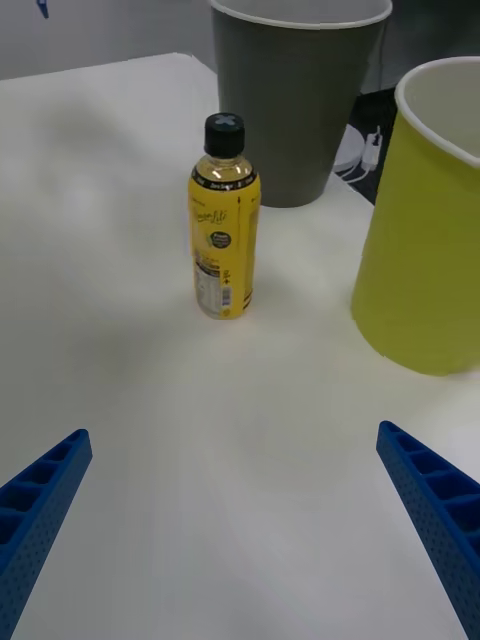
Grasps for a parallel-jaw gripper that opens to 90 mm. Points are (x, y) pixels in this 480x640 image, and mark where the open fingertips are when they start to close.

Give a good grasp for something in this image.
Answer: [[178, 165], [268, 156]]

